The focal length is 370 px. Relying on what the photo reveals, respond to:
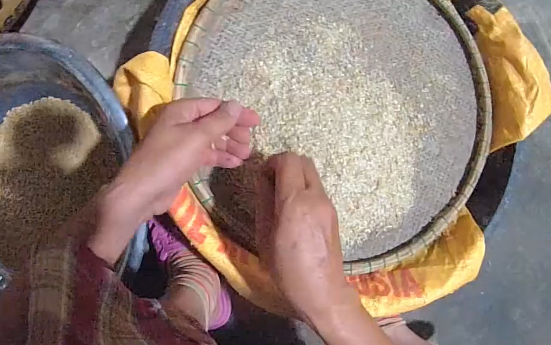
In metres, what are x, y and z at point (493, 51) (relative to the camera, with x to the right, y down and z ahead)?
(0.293, -0.173, 0.417)

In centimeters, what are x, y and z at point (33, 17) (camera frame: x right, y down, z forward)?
(-39.1, -26.2, 46.0)

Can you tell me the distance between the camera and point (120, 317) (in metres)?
0.220

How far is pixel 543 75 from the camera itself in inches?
15.82

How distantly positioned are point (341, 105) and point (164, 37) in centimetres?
20.5

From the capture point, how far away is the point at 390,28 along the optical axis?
42.7cm

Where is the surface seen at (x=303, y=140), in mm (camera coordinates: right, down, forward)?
(28, -32, 371)

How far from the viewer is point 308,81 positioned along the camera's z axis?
40.6 centimetres

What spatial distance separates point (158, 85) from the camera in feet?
1.086

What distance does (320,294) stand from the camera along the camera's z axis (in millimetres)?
266

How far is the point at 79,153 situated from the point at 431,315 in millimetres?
649

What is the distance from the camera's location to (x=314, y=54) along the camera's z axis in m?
0.412

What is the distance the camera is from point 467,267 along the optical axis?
0.400 meters

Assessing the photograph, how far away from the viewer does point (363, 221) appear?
0.428 metres
